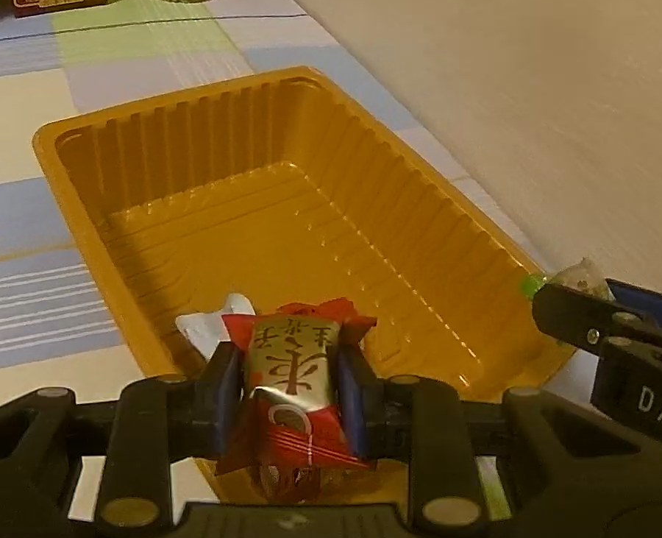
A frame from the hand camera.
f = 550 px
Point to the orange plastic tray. (307, 154)
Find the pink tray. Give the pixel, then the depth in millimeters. No pink tray in view, so I can't say.
